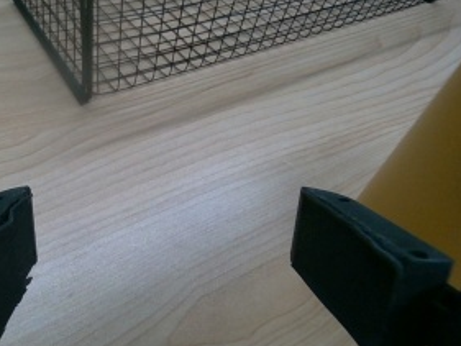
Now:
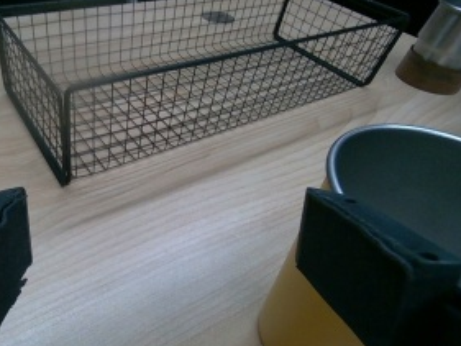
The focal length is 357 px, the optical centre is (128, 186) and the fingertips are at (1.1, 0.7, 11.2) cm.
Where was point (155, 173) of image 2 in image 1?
[190, 91]
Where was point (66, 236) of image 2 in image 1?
[88, 159]
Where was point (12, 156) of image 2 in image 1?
[21, 70]
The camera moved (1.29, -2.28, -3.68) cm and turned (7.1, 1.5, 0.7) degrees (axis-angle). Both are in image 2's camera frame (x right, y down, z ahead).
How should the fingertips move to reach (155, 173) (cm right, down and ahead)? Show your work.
In image 1: (190, 91)
Lens distortion: small
With the camera's turn undone = (190, 91) rotated by (-7.1, -1.5, -0.7) degrees = (178, 137)
Shift in y = 137 − 173 = -36 px
Pixels from centre = 137 − 186 = -49 px
Depth = (focal length × move down − pixels from centre × move ahead) / shift = (357 × (-2.28) − (-49) × (-3.68)) / (-36) = (-813.96 − 180.32) / (-36) = -994.28 / (-36) = 27.6 cm
Right of the camera = (x − centre x) × depth / focal length = (155 − 128) × 27.6 / 357 = 2.1 cm
Down from the camera = (y − centre y) × depth / focal length = (173 − 186) × 27.6 / 357 = -1.0 cm
From the fingertips = (right, down, depth) − fingertips = (2.1, -1.0, 27.6) − (1.1, 0.7, 11.2) = (1.0, -1.7, 16.4) cm
Would closing now pinch that exact spot? no
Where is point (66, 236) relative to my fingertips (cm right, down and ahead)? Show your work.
In image 1: (88, 159)
Lens distortion: small
With the camera's turn undone = (88, 159) rotated by (-7.1, -1.5, -0.7) degrees = (79, 204)
Shift in y = 204 − 236 = -32 px
Pixels from centre = 204 − 186 = 18 px
Depth = (focal length × move down − pixels from centre × move ahead) / shift = (357 × (-2.28) − 18 × (-3.68)) / (-32) = (-813.96 − (-66.24)) / (-32) = -747.72 / (-32) = 23.4 cm
Right of the camera = (x − centre x) × depth / focal length = (66 − 128) × 23.4 / 357 = -4.1 cm
Down from the camera = (y − centre y) × depth / focal length = (236 − 186) × 23.4 / 357 = 3.3 cm
From the fingertips = (right, down, depth) − fingertips = (-4.1, 3.3, 23.4) − (1.1, 0.7, 11.2) = (-5.2, 2.6, 12.2) cm
Would closing now pinch that exact spot? no
